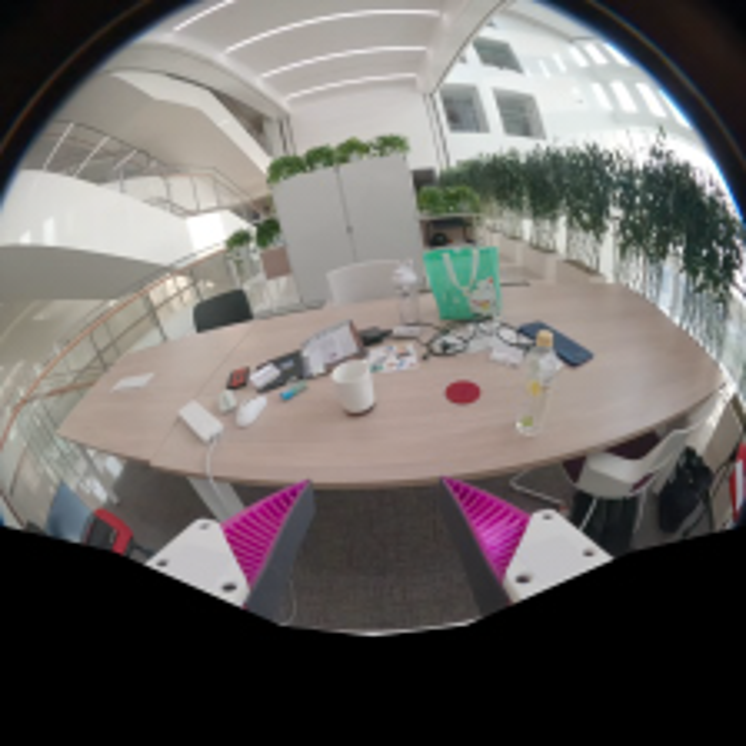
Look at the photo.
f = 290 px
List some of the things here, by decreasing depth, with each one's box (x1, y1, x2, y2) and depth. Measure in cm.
- black chair: [193, 290, 253, 333]; 179.4 cm
- white chair: [326, 260, 400, 306]; 140.3 cm
- clear plastic bottle: [393, 260, 420, 326]; 95.7 cm
- green tote bag: [423, 246, 503, 320]; 94.6 cm
- dark blue notebook: [520, 323, 593, 366]; 74.3 cm
- white computer mouse: [236, 396, 266, 426]; 73.4 cm
- white power adapter: [180, 400, 223, 443]; 73.0 cm
- red round coaster: [446, 380, 480, 403]; 69.7 cm
- white mug: [333, 360, 376, 413]; 64.4 cm
- clear plastic bottle: [516, 330, 560, 436]; 45.2 cm

